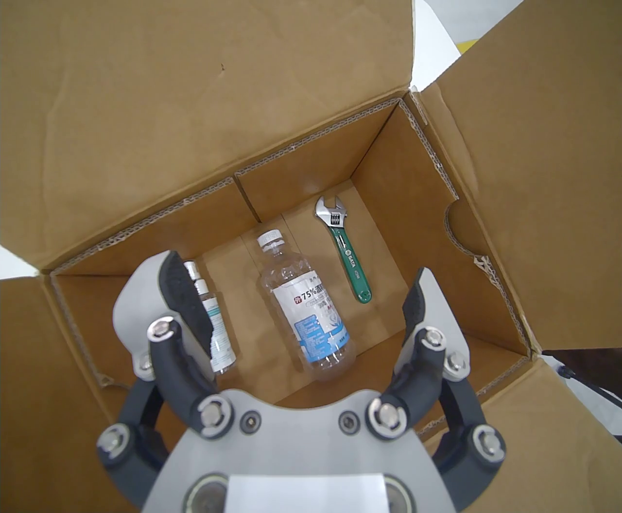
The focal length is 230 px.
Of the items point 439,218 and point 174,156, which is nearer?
point 174,156

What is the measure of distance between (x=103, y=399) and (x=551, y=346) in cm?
33.3

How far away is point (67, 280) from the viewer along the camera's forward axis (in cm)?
17.1

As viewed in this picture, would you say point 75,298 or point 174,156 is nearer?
point 174,156

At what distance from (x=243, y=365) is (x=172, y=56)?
0.956 ft

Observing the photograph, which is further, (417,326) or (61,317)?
(61,317)

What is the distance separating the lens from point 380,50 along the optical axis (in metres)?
0.142

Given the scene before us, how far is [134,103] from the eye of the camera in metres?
0.116

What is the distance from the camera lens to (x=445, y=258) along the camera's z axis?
8.85 inches

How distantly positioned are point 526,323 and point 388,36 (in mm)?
229

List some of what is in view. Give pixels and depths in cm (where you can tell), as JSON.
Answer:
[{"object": "green-handled wrench", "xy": [346, 253], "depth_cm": 29.8}, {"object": "slim spray bottle", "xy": [216, 319]}, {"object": "clear bottle", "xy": [308, 310]}]

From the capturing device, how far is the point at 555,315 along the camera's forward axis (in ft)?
0.494

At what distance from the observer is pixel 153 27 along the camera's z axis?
0.320 feet

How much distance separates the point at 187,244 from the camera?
0.790 ft

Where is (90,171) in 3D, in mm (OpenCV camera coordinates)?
(-127, -51, 130)

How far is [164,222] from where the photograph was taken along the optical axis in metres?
0.179

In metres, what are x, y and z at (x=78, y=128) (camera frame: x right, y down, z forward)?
(-0.118, -0.068, 0.113)

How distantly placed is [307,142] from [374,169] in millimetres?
115
